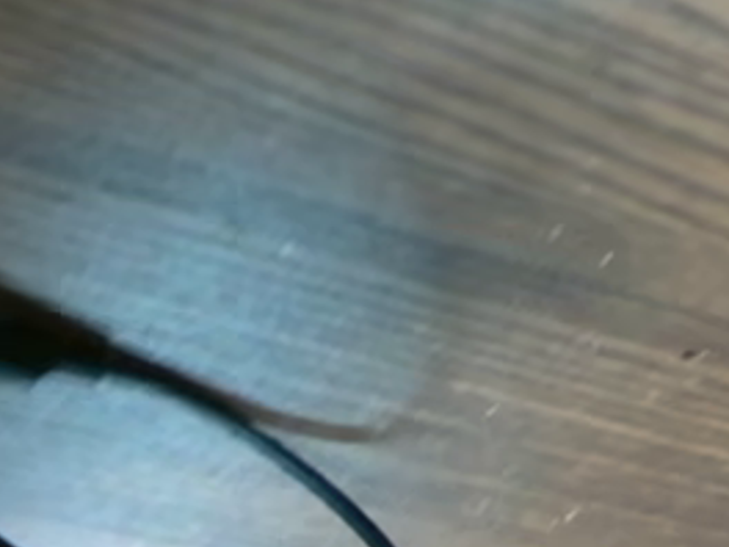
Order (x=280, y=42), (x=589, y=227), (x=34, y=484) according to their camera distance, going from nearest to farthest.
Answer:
(x=280, y=42)
(x=589, y=227)
(x=34, y=484)

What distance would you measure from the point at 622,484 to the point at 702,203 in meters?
0.074

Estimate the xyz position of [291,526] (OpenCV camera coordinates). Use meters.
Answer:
(-0.016, 0.057, 0.212)

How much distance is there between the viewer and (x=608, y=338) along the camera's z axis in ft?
0.629

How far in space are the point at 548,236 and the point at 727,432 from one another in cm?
7.1

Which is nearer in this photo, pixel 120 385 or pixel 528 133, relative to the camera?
pixel 528 133

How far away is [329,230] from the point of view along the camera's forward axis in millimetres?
175

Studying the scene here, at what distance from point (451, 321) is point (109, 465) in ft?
0.261

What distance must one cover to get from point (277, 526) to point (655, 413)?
0.294ft

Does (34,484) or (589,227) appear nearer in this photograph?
(589,227)

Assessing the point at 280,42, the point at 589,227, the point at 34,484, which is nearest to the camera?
the point at 280,42

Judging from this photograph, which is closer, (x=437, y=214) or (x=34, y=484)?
(x=437, y=214)

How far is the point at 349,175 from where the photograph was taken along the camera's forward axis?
169 mm

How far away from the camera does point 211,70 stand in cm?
15.8

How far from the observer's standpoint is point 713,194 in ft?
0.578

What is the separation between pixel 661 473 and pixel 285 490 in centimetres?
8.8

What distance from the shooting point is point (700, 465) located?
212 millimetres

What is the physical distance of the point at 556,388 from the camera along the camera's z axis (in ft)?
0.648

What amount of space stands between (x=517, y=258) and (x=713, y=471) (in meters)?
0.079

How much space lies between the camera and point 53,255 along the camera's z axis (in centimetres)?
17.3

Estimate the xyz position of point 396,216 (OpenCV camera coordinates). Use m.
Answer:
(0.006, -0.011, 0.174)

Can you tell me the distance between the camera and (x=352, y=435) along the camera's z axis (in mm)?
200

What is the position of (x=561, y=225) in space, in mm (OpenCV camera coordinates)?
(40, -10, 178)
